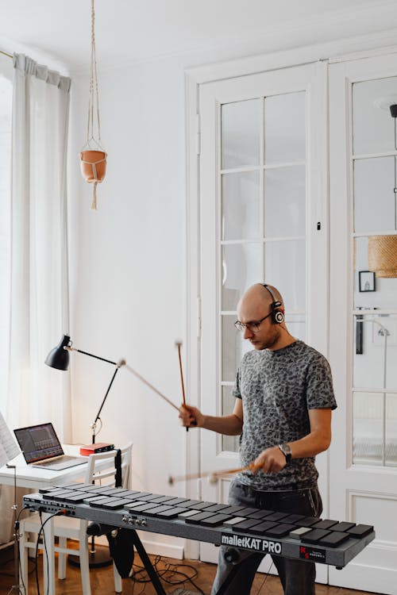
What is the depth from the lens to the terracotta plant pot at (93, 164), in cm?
338.7
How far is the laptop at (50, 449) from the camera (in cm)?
360.7
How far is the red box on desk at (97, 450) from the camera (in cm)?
370.5
